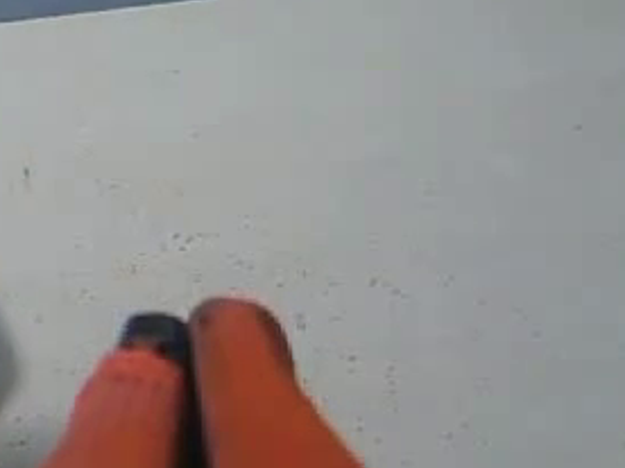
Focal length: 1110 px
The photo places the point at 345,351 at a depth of 0.462 metres.
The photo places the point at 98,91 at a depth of 0.625 metres.
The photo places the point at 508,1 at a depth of 0.688 metres.
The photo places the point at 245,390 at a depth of 0.100 metres.
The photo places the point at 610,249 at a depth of 0.508 metres.
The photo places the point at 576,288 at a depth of 0.489 metres.
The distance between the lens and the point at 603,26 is 0.661 metres.
